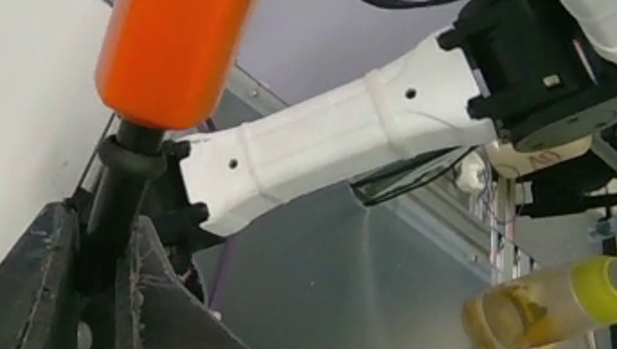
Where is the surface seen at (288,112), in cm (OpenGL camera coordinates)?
(-1.5, 4.1, -52.2)

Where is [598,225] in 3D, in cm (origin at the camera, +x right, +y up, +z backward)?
(94.9, -16.8, -293.1)

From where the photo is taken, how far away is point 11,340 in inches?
3.14

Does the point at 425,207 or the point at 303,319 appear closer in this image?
the point at 303,319

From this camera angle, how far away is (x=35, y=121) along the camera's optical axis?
643 mm

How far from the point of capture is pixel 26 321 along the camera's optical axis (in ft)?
0.28

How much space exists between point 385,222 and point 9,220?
46.0cm

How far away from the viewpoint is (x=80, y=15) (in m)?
0.73

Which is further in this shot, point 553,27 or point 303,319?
point 303,319

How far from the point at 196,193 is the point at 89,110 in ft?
0.72

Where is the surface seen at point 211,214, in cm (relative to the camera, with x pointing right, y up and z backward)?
(-6.6, -2.7, -52.0)

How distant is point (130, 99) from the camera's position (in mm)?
120

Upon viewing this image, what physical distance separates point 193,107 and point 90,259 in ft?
0.10

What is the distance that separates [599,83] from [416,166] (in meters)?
0.41

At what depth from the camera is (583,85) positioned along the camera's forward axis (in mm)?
471

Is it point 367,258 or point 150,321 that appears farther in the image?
point 367,258

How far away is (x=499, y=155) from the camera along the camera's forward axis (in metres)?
1.17

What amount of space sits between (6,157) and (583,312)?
1.920ft

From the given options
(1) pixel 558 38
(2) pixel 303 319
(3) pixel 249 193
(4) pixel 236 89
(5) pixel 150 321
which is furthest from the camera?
(4) pixel 236 89

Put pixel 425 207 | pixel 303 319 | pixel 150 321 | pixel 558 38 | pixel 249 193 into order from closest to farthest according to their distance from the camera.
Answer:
pixel 150 321 → pixel 558 38 → pixel 249 193 → pixel 303 319 → pixel 425 207

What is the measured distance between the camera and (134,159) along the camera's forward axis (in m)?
0.13

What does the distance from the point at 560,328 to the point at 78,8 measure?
599 millimetres

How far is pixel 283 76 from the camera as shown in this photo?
0.87 metres
